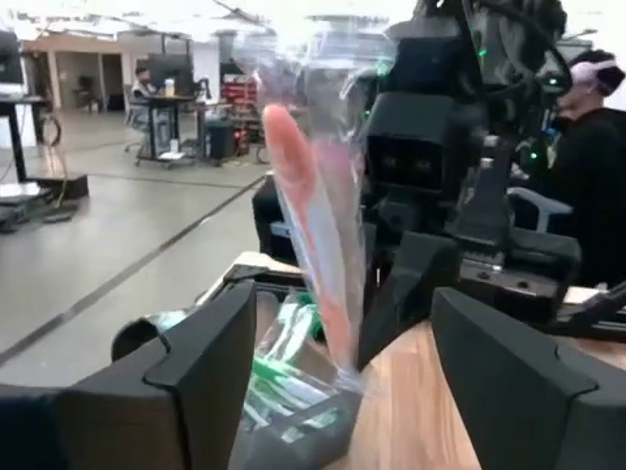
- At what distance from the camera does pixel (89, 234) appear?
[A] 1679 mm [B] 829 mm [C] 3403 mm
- C
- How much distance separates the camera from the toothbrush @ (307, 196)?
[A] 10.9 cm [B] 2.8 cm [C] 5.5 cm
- A
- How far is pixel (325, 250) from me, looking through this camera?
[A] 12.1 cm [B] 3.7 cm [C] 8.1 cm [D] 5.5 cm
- A
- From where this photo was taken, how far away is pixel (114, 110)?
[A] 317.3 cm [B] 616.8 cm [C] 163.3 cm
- B
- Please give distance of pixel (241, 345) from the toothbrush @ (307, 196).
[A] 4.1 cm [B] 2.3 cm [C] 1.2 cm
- A
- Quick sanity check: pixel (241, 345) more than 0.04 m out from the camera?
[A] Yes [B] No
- A
